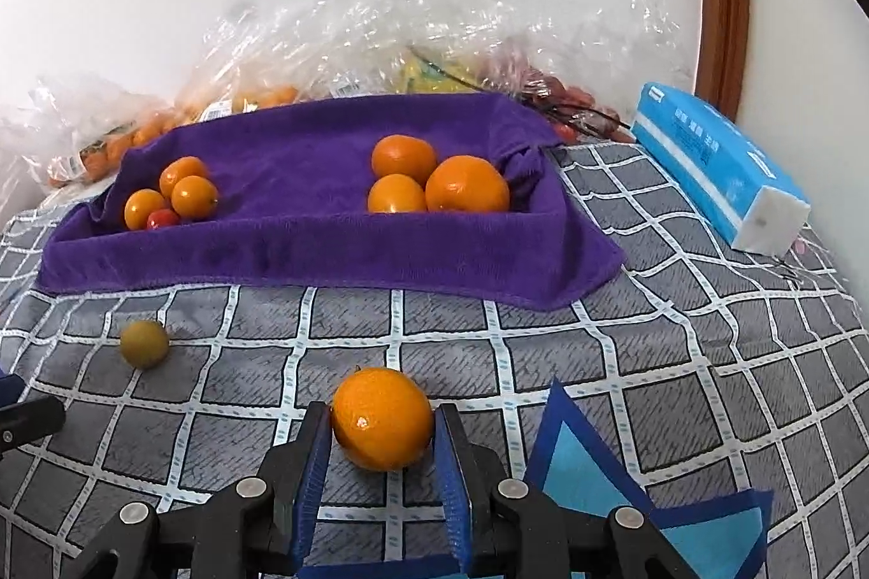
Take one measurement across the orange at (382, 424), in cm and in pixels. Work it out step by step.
True span ≈ 3.1 cm
Opposite edges: (382, 367), (382, 472)
Span in pixels = 472 - 367 = 105 px
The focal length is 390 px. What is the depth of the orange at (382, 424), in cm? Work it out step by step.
Distance from the camera = focal length × true span / span in pixels = 390 × 3.1 / 105 = 11.5 cm
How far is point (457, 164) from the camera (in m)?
0.183
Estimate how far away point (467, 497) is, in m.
0.075
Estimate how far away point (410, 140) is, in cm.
23.1
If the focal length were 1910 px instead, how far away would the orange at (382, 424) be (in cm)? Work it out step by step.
Distance from the camera = focal length × true span / span in pixels = 1910 × 3.1 / 105 = 56.4 cm
